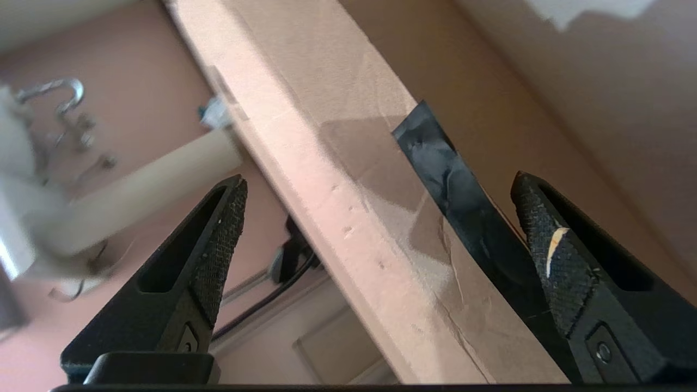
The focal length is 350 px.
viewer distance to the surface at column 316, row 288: 141.0 cm
